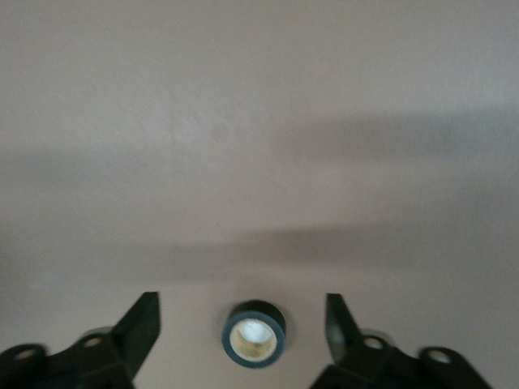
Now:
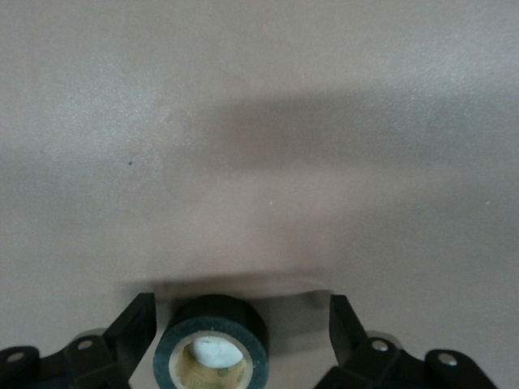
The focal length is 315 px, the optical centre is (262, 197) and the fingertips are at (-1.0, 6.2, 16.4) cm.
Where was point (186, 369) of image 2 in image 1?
[239, 343]
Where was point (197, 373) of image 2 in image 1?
[244, 346]
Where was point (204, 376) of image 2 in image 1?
[248, 349]
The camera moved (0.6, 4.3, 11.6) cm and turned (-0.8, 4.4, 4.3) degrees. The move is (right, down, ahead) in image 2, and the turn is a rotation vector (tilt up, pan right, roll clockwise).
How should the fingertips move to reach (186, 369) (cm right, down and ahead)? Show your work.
In image 1: (239, 343)
Lens distortion: small
With the camera's turn undone = (239, 343) rotated by (0.8, -4.4, -4.3) degrees = (226, 341)
Shift in x = 226 − 186 = 40 px
Pixels from centre = 226 − 262 = -36 px
Depth = (focal length × move right − pixels from centre × move ahead) / shift = (315 × 0.6 − (-36) × 11.6) / 40 = (189 − (-417.6)) / 40 = 606.6 / 40 = 15.2 cm
Right of the camera = (x − centre x) × depth / focal length = (186 − 262) × 15.2 / 315 = -3.7 cm
Down from the camera = (y − centre y) × depth / focal length = (369 − 197) × 15.2 / 315 = 8.3 cm
From the fingertips = (right, down, depth) − fingertips = (-3.7, 8.3, 15.2) − (-1.0, 6.2, 16.4) = (-2.7, 2.1, -1.2) cm
If I closed now, would that point be between the fingertips? no
